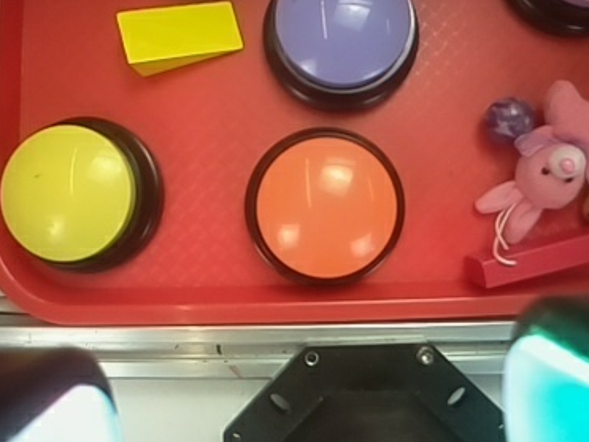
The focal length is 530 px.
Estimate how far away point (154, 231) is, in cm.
29.3
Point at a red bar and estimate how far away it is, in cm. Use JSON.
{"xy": [561, 259], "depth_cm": 27.8}
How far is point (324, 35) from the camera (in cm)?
26.7
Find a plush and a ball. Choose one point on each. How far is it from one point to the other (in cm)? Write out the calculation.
Plush: at (548, 169), depth ≈ 27.4 cm
Ball: at (508, 118), depth ≈ 27.5 cm
Gap in the image plane ≈ 3.4 cm
Depth gap = 27.5 - 27.4 = 0.1 cm
Distance = √(gap in the image plane² + depth gap²) = √(3.4² + 0.1²) = 3.4 cm
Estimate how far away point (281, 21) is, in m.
0.268
